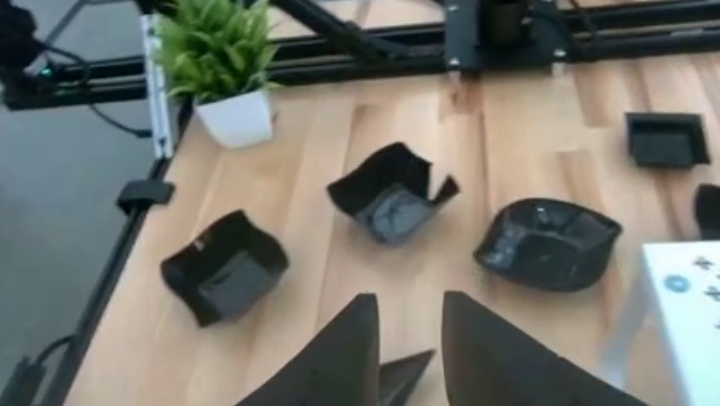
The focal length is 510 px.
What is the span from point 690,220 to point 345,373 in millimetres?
423

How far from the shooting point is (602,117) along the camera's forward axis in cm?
48.6

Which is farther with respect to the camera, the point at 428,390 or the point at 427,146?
the point at 427,146

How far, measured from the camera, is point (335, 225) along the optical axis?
45.9 cm

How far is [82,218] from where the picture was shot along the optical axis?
173.5 cm

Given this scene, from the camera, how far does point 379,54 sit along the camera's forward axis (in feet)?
1.871

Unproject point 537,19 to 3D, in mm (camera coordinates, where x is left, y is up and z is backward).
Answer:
(-189, 195, -552)

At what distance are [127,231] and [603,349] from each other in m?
0.430

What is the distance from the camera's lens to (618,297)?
0.369m

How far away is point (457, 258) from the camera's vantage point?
41.5 cm

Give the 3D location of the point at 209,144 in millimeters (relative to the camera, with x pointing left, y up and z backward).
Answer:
(164, 63, -564)

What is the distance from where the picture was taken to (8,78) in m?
0.648

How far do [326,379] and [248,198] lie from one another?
0.448 m

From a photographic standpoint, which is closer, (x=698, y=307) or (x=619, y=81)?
(x=698, y=307)

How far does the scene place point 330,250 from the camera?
44.2 centimetres

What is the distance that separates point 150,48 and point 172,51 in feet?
0.355

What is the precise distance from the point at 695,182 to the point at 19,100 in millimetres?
772

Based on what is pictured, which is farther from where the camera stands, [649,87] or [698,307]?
[649,87]

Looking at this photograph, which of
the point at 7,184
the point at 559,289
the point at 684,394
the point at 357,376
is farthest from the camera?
the point at 7,184

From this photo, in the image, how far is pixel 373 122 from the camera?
0.540 metres

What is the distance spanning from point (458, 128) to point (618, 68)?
179mm

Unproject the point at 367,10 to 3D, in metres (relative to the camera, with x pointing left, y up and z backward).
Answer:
(-0.010, 0.252, -0.683)

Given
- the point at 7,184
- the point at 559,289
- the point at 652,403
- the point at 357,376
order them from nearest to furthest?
1. the point at 357,376
2. the point at 652,403
3. the point at 559,289
4. the point at 7,184
